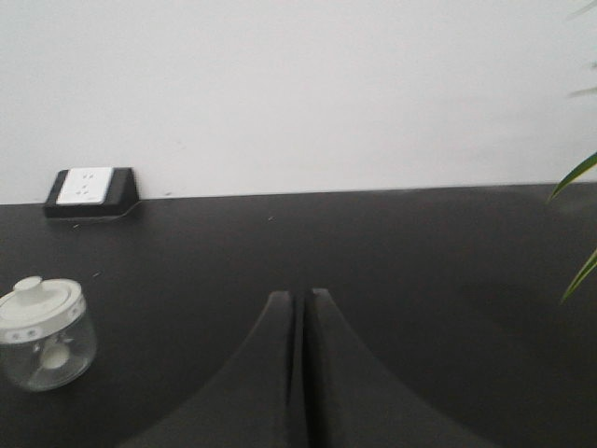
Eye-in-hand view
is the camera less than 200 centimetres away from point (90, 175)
Yes.
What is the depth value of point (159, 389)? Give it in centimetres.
42.6 centimetres.
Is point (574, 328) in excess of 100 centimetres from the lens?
No.
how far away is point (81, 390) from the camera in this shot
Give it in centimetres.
43.3 centimetres.
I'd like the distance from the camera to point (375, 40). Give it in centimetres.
80.4 centimetres.
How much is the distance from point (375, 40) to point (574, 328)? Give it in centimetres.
55.0 centimetres.
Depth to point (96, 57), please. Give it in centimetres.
82.9 centimetres.
